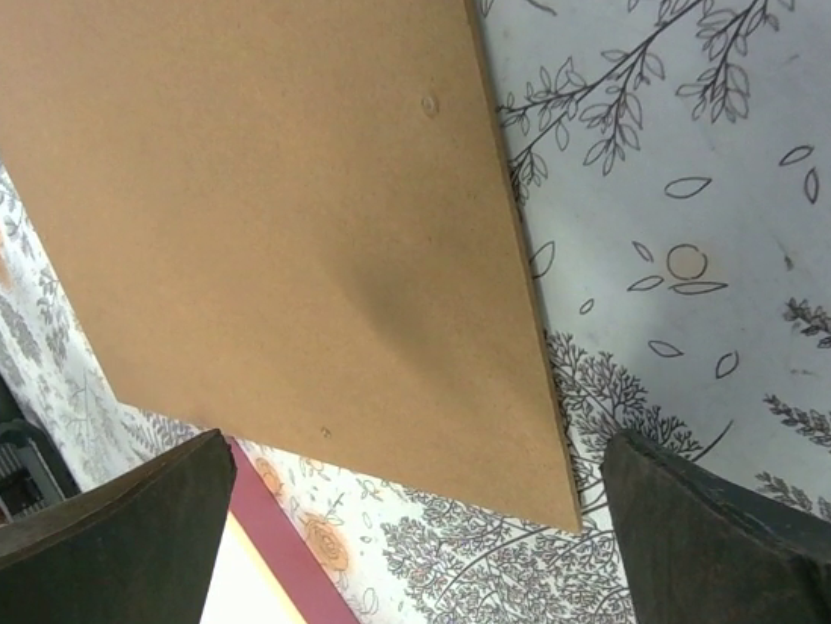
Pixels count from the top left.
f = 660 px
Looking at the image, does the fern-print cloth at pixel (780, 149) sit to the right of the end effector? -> yes
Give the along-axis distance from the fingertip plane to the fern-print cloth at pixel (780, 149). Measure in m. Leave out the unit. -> 0.011
